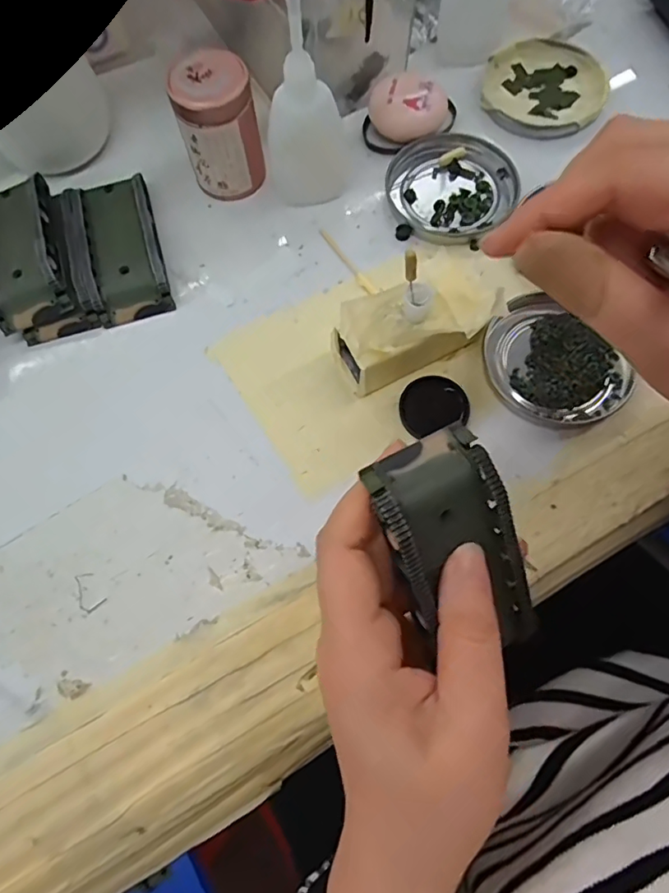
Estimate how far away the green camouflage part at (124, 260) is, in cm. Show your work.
Endpoints: (98, 186), (132, 321)
Actual size ≈ 8.3 cm
Size in pixels = √((132 - 98)² + (321 - 186)²) = 139 px
Focal length ≈ 530 px
Depth = focal length · actual size / size in pixels = 530 · 8.3 / 139 = 31.6 cm
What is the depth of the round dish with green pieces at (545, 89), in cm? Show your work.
Endpoints: (481, 88), (610, 88)
Actual size ≈ 8.6 cm
Size in pixels = 610 - 481 = 129 px
Depth = focal length · actual size / size in pixels = 530 · 8.6 / 129 = 35.3 cm
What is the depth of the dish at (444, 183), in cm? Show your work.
Endpoints: (385, 190), (521, 190)
Actual size ≈ 8.4 cm
Size in pixels = 521 - 385 = 136 px
Depth = focal length · actual size / size in pixels = 530 · 8.4 / 136 = 32.7 cm
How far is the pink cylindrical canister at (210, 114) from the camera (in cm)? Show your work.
Endpoints: (201, 49), (229, 200)
Actual size ≈ 9.0 cm
Size in pixels = √((229 - 201)² + (200 - 49)²) = 154 px
Depth = focal length · actual size / size in pixels = 530 · 9.0 / 154 = 31.0 cm
